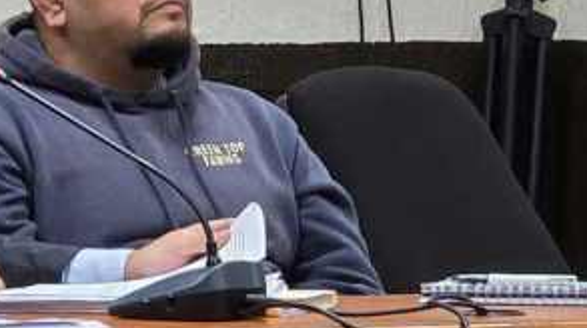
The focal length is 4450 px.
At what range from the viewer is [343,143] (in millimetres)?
6250

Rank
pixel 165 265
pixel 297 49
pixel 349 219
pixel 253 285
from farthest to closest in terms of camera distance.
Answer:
pixel 297 49, pixel 349 219, pixel 165 265, pixel 253 285

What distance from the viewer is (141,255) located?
5.21 meters

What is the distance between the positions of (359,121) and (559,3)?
2.14 m

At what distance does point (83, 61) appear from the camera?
241 inches

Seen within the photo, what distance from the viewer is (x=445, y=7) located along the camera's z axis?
8266 mm

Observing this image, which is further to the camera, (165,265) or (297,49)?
(297,49)

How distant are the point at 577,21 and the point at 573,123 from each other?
0.20 meters

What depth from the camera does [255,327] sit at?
4005 millimetres

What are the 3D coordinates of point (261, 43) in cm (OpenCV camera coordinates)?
(-6, -22, 794)

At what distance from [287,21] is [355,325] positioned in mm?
3946

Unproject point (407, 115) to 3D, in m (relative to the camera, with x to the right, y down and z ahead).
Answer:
(0.16, -0.07, 6.28)

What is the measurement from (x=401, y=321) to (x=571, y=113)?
13.7 ft

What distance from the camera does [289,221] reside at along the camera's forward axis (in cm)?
599

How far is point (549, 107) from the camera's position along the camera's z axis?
8.37 m

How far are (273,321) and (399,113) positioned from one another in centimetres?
213

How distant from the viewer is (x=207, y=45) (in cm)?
783

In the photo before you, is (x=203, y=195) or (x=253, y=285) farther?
(x=203, y=195)

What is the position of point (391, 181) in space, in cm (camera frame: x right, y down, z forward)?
(14, 2, 624)

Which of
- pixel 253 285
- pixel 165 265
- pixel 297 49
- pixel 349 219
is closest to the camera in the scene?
pixel 253 285

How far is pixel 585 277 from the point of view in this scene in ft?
27.1

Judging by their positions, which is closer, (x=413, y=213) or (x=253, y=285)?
(x=253, y=285)

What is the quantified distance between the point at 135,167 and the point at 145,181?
0.12 ft
